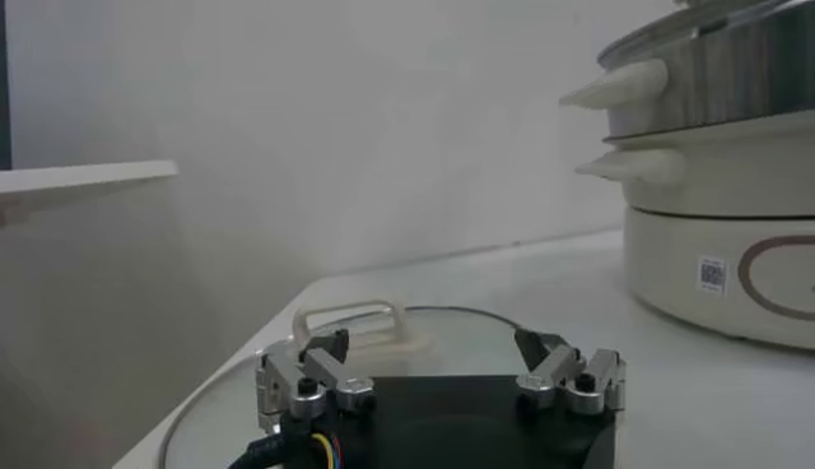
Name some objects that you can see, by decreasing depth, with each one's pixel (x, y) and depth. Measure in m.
- white shelf: [22, 191]; 0.352 m
- glass pot lid: [219, 422]; 0.312 m
- white electric cooker: [709, 106]; 0.251 m

